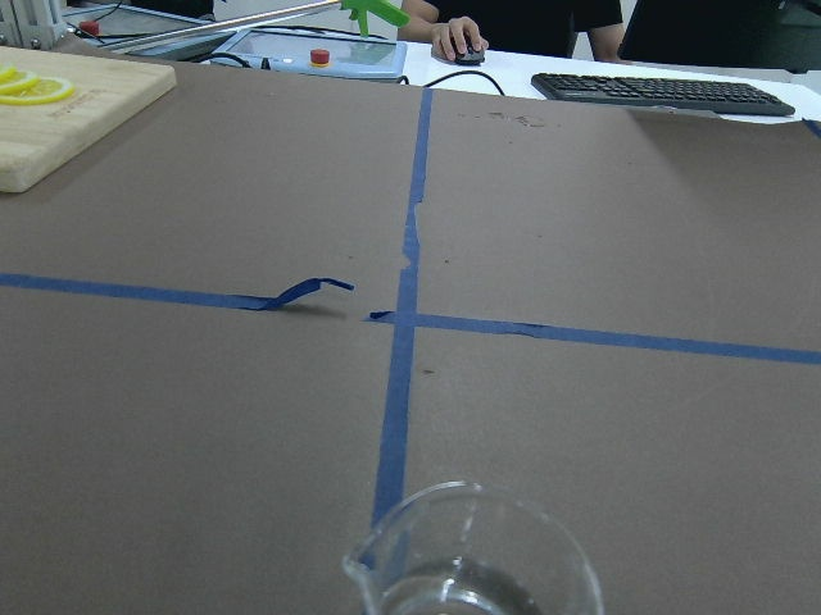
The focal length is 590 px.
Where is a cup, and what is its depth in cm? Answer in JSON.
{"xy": [463, 547], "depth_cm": 19.4}
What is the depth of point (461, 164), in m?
0.462
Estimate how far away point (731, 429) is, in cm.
25.3
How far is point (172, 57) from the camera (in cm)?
93.5
